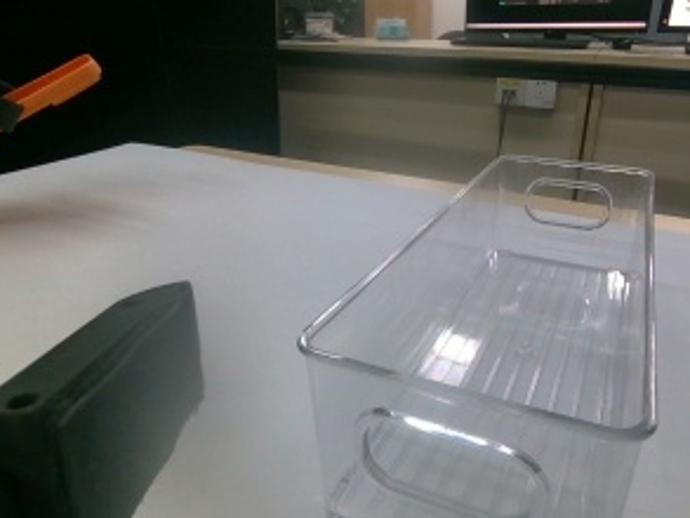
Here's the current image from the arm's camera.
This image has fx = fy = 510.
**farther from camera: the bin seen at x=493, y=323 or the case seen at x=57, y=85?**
case

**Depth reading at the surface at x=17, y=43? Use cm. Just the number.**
122.1

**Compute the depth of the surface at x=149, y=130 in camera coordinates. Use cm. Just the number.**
163.3

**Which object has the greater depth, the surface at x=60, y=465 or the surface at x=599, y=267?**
surface at x=599, y=267

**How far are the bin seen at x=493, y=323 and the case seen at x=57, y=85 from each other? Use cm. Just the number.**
38.6

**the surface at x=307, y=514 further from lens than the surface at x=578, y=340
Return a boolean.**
False

